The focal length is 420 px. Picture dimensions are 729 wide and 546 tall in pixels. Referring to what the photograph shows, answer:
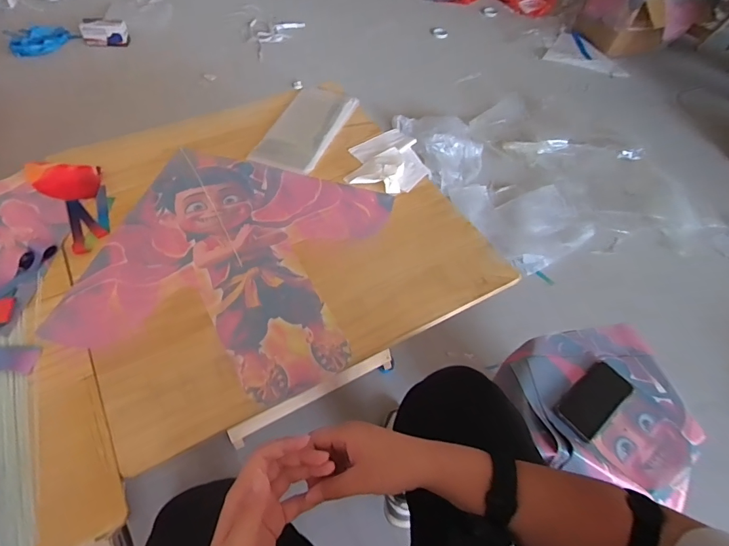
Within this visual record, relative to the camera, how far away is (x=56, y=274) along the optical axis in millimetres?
724

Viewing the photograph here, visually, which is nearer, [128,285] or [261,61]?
[128,285]

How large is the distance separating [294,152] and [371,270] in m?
0.361

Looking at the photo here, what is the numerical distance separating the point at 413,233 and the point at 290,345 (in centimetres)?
33.6

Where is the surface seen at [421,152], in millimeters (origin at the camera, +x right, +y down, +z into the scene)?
(224, -493, 1754)

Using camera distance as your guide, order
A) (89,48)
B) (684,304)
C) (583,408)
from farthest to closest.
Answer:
1. (89,48)
2. (684,304)
3. (583,408)

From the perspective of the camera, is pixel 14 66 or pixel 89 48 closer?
pixel 14 66

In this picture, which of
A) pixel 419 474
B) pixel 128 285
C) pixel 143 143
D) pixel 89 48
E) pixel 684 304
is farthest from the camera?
pixel 89 48

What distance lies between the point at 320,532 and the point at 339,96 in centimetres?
108.4

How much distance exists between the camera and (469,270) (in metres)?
0.819

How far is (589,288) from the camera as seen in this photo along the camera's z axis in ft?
4.877

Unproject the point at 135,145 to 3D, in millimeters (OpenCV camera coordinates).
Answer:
(-599, -334, 1043)

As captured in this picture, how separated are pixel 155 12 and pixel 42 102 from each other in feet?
2.519

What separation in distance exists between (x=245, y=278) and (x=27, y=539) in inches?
18.90

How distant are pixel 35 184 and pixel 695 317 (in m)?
1.827

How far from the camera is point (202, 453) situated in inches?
40.75

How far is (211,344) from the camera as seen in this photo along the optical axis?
27.52 inches

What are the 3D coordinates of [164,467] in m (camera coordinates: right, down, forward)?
(-0.498, 0.483, 1.002)

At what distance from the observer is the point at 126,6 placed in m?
2.083

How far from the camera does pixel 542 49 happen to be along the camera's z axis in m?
2.149

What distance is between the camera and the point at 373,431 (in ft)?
1.498

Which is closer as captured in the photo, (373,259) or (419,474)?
(419,474)

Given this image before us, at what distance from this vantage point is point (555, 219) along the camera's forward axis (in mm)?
1571
